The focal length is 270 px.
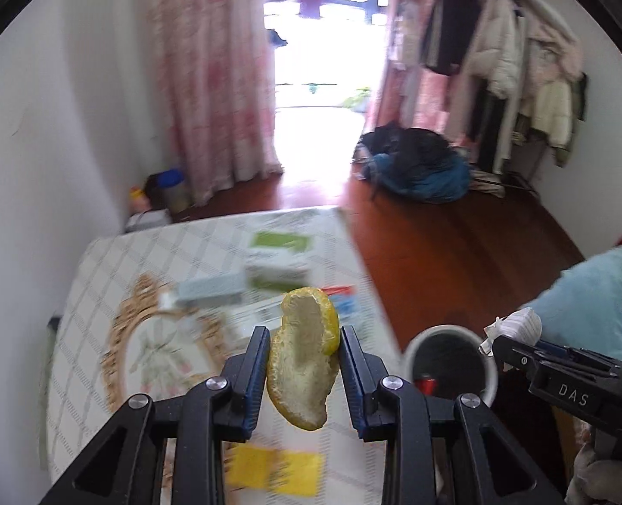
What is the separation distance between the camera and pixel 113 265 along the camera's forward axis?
0.40m

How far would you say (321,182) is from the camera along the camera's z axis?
140.1 centimetres

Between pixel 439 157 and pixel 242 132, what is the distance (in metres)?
0.98

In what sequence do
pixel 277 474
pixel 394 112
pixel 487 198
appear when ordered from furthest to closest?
pixel 487 198 > pixel 394 112 > pixel 277 474

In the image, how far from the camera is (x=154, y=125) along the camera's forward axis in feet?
3.58

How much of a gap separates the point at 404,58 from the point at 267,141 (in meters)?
0.79

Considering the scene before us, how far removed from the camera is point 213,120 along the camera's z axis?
1017 mm

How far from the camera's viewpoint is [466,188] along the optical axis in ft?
4.21

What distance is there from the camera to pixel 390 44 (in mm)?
891

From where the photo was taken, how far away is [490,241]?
117.1cm

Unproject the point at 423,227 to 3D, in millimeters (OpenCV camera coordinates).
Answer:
(539, -121, 1190)

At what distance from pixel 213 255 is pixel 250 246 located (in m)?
0.10

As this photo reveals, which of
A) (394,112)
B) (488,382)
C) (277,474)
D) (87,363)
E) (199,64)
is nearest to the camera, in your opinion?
(277,474)

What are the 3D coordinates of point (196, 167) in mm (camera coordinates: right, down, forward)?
(-514, -392, 1077)

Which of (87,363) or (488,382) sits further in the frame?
(488,382)

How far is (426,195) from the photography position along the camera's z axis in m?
1.24

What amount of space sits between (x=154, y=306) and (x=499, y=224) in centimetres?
167.3

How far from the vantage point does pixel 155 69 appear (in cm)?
75.3

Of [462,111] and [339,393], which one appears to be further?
[462,111]

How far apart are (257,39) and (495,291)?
149.5 centimetres

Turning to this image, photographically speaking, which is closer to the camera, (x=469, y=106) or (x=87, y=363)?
(x=87, y=363)

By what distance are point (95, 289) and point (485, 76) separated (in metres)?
1.49

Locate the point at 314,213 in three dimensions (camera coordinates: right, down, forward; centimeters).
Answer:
(0.7, -7.8, 52.6)
